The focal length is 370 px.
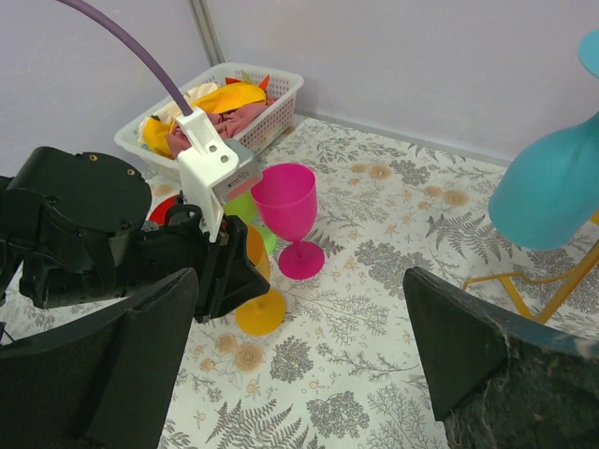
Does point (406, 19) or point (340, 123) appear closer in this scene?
point (406, 19)

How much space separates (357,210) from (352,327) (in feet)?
0.734

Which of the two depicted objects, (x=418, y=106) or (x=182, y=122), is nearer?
(x=182, y=122)

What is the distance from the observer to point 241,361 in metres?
0.494

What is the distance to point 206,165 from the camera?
0.895 feet

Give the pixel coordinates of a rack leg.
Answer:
(558, 283)

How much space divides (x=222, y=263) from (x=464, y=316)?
24.2cm

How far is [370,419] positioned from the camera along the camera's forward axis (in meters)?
0.424

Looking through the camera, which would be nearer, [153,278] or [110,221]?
[110,221]

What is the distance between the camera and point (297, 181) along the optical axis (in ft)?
1.651

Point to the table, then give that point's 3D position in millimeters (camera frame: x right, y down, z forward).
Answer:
[309, 374], at (8, 187, 469)

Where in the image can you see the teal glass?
[547,192]

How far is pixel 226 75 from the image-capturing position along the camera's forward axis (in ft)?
2.851

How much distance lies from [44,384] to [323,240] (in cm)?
55.4

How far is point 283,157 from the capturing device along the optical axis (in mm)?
775

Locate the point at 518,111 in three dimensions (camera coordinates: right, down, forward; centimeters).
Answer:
(36.8, -19.9, 61.7)

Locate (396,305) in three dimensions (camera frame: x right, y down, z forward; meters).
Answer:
(0.131, 0.108, 0.514)

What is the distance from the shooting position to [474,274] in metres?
0.528

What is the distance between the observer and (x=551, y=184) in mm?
286

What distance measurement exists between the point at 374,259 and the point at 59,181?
0.452 m
